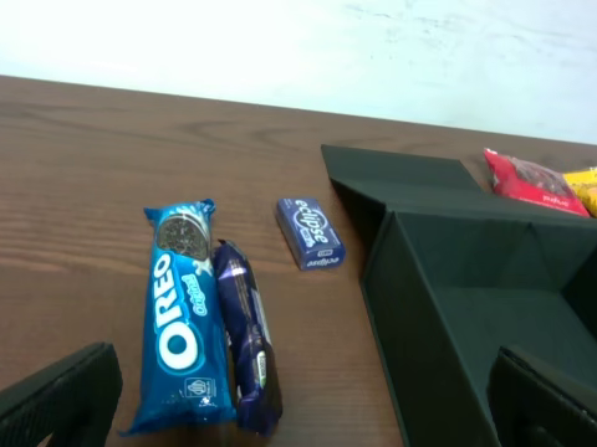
So how far away from us is the small blue gum pack at (310, 232) in this picture in m? Just the number.
0.348
Would you say the Oreo packet at (184, 323) lies more than 0.14 m from where the camera is? Return a boolean.
True
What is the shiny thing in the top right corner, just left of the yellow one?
It's a red, shiny packet that looks like a snack wrapper.
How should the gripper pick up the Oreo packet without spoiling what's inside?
Grip it gently across its narrow width, because squeezing hard could crush the contents.
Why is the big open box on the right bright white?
It isn't white; it's dark, nearly black.
